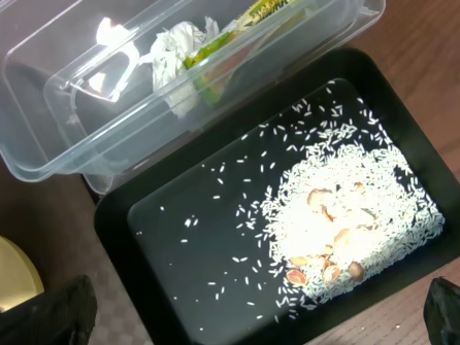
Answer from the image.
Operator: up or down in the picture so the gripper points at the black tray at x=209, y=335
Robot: Down
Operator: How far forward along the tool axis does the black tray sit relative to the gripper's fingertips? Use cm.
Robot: 14.6 centimeters
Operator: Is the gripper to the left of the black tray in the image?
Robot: No
